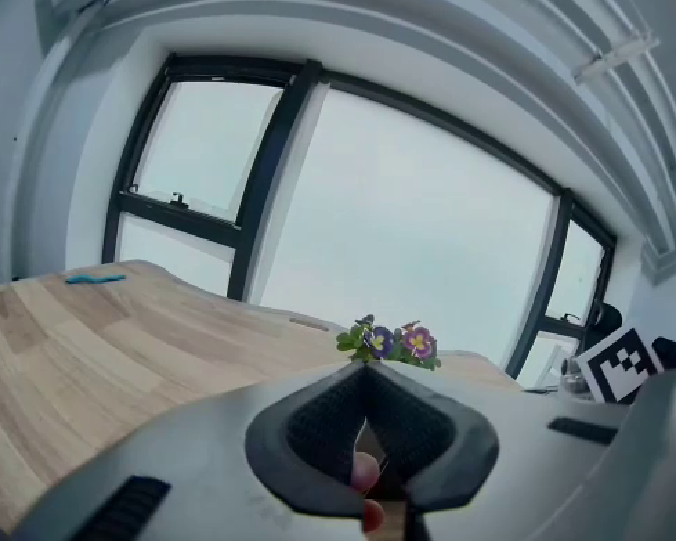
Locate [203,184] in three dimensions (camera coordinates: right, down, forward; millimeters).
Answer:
(-661, -408, 889)

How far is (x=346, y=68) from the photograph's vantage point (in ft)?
2.377

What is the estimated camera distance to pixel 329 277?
97.4 cm

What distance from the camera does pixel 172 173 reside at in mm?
875

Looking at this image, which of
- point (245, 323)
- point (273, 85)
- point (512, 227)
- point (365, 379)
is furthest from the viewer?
point (512, 227)

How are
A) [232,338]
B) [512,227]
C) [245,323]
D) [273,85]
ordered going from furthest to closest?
[512,227], [273,85], [245,323], [232,338]

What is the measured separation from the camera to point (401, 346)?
36.7 cm

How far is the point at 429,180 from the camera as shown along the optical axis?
0.897 meters

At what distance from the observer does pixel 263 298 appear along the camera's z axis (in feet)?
3.278

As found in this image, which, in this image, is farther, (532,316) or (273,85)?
(532,316)

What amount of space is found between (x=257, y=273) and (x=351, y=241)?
469mm

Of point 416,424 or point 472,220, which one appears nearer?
point 416,424

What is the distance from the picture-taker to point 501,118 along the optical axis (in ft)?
2.097

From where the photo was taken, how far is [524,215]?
35.97 inches

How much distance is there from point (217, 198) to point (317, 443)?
1089 mm

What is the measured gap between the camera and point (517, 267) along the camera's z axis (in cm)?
96.2

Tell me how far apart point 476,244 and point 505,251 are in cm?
21.3

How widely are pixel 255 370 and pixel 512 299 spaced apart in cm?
134.1

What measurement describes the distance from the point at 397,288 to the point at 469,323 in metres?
0.486

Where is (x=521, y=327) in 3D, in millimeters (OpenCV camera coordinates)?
(1128, 370, 995)

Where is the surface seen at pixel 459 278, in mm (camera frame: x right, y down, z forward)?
(626, 48, 971)

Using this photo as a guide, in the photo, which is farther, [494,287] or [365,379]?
[494,287]

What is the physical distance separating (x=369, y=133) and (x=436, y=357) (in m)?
0.964
